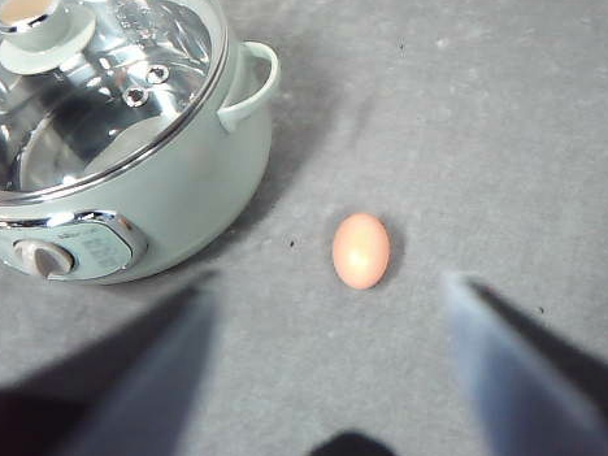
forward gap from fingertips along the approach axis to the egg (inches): 10.4
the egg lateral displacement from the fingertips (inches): right by 0.5
